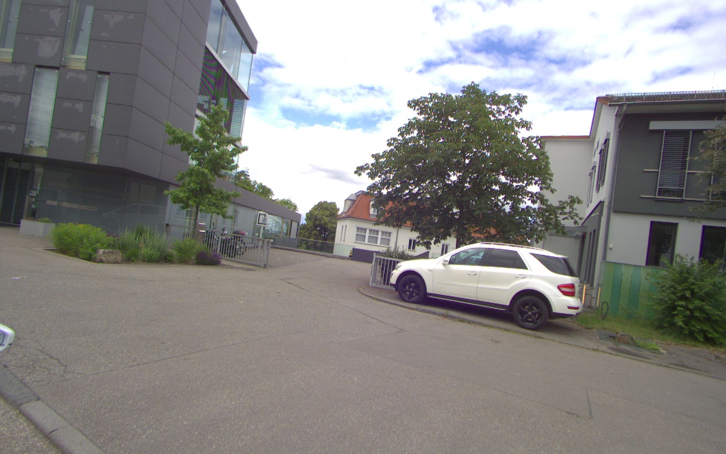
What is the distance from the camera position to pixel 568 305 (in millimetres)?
8012

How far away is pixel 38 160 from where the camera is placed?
48.5 ft

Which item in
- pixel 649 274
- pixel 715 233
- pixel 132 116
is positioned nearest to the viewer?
pixel 649 274

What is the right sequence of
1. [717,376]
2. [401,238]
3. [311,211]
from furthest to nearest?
[311,211] > [401,238] > [717,376]

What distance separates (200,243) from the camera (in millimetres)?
14851

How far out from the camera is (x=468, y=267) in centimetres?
912

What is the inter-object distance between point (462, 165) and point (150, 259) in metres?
9.95

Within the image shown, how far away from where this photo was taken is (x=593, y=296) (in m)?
14.5

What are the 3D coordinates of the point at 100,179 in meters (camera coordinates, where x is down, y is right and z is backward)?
(-2.48, -11.78, -16.62)

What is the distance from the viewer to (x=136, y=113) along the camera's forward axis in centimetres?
1344

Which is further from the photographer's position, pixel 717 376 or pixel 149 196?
pixel 149 196

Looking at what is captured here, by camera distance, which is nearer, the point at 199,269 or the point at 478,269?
the point at 478,269

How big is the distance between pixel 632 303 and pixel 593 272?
304 cm

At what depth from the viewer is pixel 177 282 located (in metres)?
8.18

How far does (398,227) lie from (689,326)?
28.4ft

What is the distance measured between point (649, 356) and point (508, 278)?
2.97 metres

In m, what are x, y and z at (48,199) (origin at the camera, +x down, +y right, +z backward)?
(-1.61, -14.03, -16.53)

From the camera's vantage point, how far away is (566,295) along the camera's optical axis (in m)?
8.07

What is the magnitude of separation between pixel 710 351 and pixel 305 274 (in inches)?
460

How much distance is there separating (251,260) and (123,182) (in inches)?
255

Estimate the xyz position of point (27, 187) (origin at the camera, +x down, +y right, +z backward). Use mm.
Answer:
(-2130, -14922, -16533)

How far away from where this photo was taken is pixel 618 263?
14.2 meters

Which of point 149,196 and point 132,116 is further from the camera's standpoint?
point 149,196
